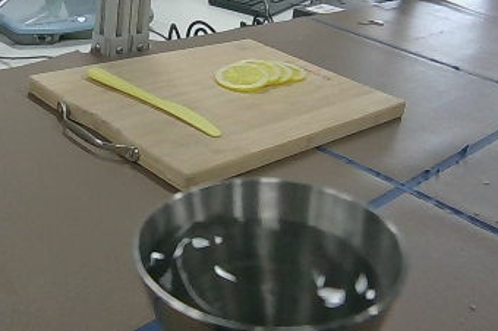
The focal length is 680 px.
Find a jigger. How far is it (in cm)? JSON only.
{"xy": [252, 312], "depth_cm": 21.0}
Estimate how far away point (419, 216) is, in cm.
55.4
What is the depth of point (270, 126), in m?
0.636
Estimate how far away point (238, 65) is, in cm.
75.7
